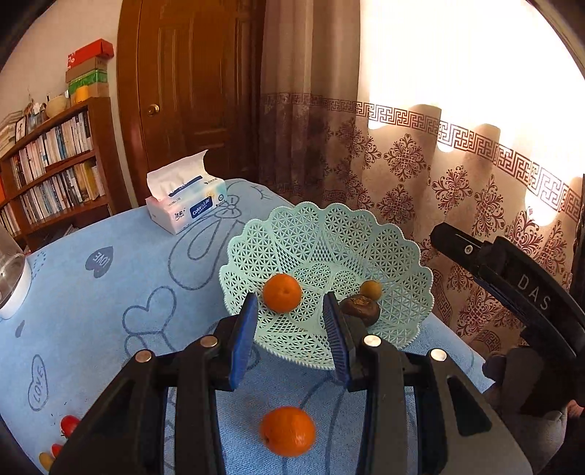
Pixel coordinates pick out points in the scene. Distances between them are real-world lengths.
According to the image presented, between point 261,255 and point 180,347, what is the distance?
14.2 cm

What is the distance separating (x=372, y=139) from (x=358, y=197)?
0.20 meters

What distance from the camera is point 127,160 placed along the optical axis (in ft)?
3.20

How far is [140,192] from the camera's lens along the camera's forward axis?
1.11 m

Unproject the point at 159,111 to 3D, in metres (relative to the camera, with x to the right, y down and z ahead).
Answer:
(-0.707, -0.697, 0.912)

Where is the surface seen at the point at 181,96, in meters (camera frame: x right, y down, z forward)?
(-0.583, -0.773, 0.918)

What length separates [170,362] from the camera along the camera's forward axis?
6.5cm

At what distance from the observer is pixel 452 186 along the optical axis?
390 mm

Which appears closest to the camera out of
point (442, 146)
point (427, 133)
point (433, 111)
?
point (442, 146)

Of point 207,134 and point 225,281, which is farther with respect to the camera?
point 207,134

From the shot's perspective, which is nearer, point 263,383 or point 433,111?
point 263,383

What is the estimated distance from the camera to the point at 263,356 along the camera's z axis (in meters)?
0.19

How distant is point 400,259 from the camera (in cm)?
24.9

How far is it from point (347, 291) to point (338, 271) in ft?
0.11

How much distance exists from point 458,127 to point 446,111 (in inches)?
1.72

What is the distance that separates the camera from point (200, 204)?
35.6 cm

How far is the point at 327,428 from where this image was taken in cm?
13.6

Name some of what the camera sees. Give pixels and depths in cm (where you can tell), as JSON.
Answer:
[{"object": "orange", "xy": [287, 430]}, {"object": "basket", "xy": [329, 234], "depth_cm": 30.4}]
